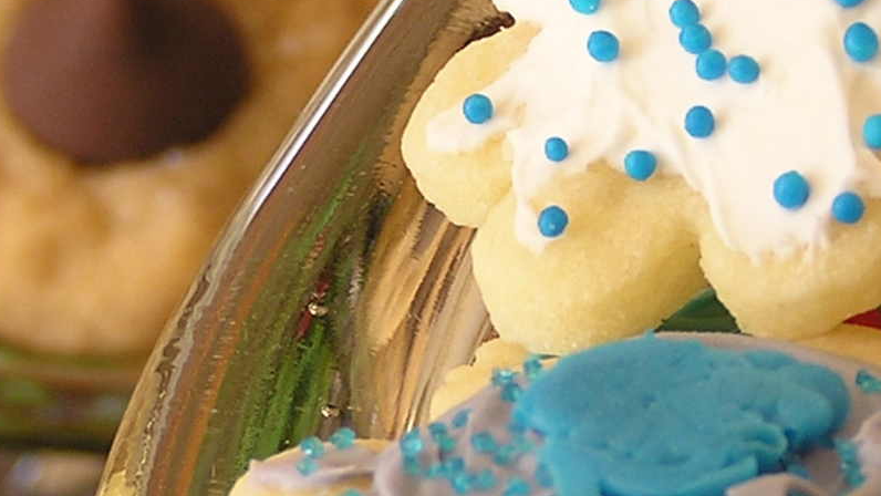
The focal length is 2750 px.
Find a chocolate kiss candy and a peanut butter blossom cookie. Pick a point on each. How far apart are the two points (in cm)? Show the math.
Chocolate kiss candy: pixel (123, 63), depth ≈ 24.6 cm
Peanut butter blossom cookie: pixel (109, 81), depth ≈ 24.8 cm
Gap across the image ≈ 0.2 cm
Depth gap = 24.8 - 24.6 = 0.2 cm
Straight-line distance = sqrt(gap across the image^2 + depth gap^2) = sqrt(0.2^2 + 0.2^2) = 0.3 cm
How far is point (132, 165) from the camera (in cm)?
25.6
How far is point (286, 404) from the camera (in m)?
0.16
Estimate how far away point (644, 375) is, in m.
0.14
